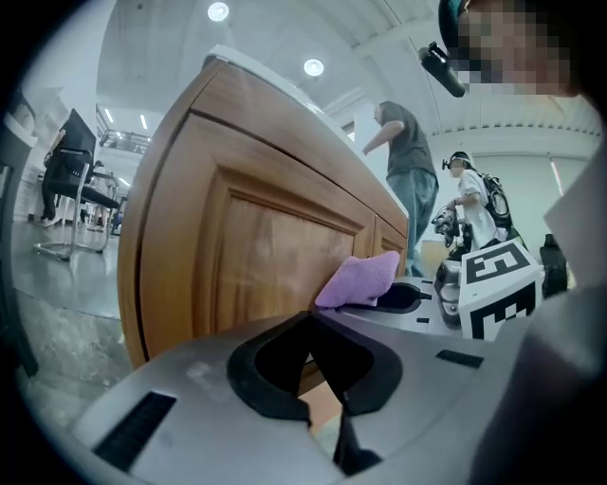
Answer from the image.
Pixel (x=312, y=278) and pixel (x=203, y=252): distance? Use meters.
0.109 m

How far apart, point to point, are pixel (x=230, y=170) and pixel (x=382, y=227)? Use meters.
0.270 m

Is pixel (x=203, y=252) less than 0.048 m from the camera? Answer yes or no.
no

What's the camera's distance to pixel (x=387, y=248)? Use meters.
0.301 m

Identify whichever of pixel (x=312, y=278) and pixel (x=382, y=227) lies farther from the camera.
pixel (x=382, y=227)

